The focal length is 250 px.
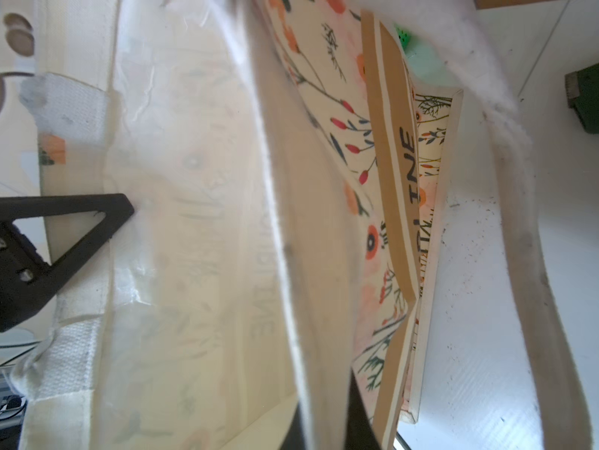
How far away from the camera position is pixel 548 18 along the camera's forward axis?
239 millimetres

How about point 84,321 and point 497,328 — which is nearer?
point 84,321

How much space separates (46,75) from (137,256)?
12.3 centimetres

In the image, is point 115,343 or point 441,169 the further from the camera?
point 441,169

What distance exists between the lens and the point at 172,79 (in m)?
0.196

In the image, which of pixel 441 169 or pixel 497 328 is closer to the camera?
pixel 497 328

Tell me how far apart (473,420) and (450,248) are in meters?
0.167

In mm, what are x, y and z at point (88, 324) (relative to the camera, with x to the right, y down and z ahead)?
(-148, 66, 201)

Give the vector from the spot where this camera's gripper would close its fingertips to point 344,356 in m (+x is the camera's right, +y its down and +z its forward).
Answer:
(0.004, -0.008, -0.013)

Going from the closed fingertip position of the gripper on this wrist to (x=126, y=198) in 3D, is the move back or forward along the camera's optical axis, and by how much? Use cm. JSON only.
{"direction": "forward", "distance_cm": 10.5}

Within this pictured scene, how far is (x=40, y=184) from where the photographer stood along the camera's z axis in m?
0.191

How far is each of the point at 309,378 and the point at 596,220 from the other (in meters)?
0.289

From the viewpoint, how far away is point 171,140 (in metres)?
0.214

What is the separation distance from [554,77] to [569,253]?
0.172 metres

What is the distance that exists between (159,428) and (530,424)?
314 mm

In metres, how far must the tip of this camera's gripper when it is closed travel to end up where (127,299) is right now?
0.186

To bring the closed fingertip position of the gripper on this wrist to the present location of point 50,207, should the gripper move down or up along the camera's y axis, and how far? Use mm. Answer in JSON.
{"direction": "up", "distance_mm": 58}

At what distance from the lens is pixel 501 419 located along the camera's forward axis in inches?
8.87

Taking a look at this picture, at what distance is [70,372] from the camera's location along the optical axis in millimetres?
191

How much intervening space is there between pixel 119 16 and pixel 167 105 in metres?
0.052

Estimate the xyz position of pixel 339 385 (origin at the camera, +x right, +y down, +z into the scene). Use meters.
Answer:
(0.012, 0.043, 0.072)

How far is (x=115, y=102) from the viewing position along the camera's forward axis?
194mm

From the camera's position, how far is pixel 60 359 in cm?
19.1

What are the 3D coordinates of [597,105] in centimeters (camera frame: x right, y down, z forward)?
(26.2, -9.9, 18.7)

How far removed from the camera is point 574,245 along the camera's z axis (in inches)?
7.90
